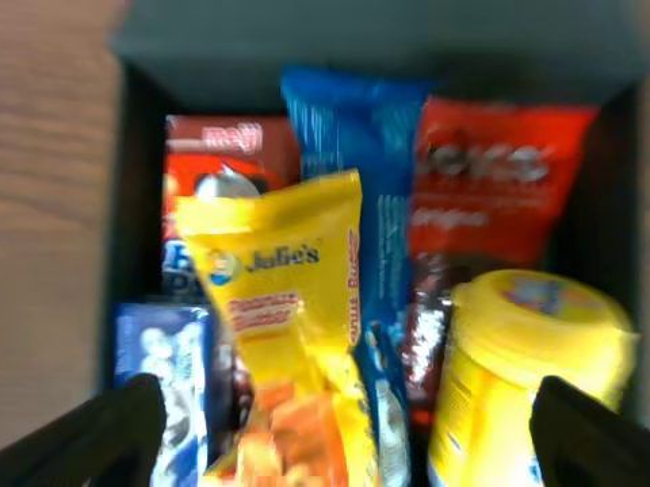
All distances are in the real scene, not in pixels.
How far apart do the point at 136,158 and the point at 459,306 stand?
13.4cm

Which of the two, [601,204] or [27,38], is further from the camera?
[27,38]

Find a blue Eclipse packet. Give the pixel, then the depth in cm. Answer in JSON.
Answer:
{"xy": [159, 359], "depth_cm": 15.5}

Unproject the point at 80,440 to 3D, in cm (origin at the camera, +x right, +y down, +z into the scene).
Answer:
(-3.9, 3.2, 7.2)

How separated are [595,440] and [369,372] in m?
0.091

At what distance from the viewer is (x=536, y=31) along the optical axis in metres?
0.158

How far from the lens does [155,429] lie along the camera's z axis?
98mm

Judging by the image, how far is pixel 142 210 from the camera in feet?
0.584

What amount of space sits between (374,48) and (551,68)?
0.217ft

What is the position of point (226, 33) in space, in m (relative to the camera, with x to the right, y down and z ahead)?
(-0.035, -0.076, 0.160)

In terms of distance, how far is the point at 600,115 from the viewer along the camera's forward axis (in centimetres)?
17.6

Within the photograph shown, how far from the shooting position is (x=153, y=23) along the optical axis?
6.45 inches

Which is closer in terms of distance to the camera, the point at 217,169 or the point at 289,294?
the point at 289,294

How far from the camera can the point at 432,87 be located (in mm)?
174

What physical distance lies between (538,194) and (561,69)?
0.050 metres

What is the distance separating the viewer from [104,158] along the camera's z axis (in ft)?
0.791

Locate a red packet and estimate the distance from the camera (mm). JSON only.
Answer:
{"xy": [490, 176], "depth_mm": 183}

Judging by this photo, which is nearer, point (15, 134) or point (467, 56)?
point (467, 56)

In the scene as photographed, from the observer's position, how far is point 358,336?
145 millimetres
